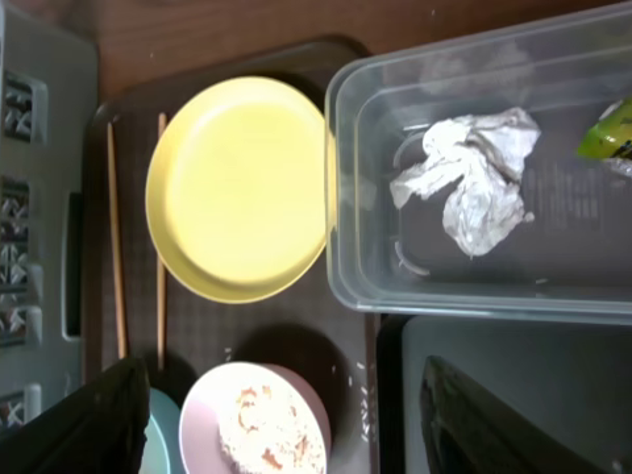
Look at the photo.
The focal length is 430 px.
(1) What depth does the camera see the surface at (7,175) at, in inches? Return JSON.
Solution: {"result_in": 13.8}
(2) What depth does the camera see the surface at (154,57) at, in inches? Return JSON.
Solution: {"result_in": 16.2}
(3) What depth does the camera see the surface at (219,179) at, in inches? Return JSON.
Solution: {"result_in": 14.6}
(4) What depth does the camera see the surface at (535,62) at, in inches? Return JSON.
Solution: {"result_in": 8.9}
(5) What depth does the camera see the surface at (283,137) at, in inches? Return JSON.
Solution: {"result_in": 13.6}
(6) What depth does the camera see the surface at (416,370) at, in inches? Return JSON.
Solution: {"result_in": 12.1}
